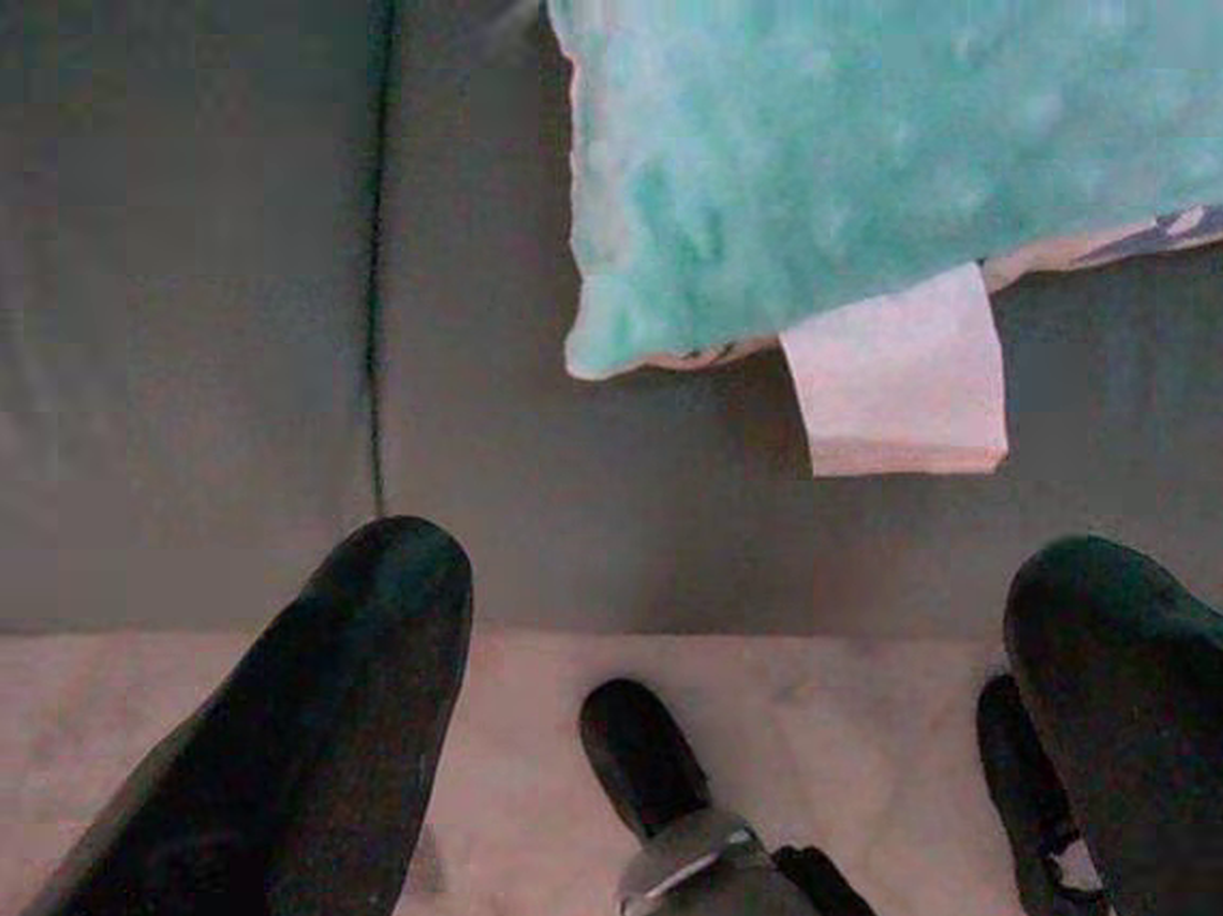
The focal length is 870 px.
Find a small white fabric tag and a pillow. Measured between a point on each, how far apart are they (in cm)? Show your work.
Small white fabric tag: at (897, 374), depth ≈ 17.9 cm
Pillow: at (788, 202), depth ≈ 17.3 cm
Difference across the image ≈ 4.1 cm
Depth difference = 17.9 - 17.3 = 0.6 cm
Total distance = √(difference across the image² + depth difference²) = √(4.1² + 0.6²) = 4.1 cm
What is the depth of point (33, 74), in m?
0.193
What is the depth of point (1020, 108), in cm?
15.6
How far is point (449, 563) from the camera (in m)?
0.093
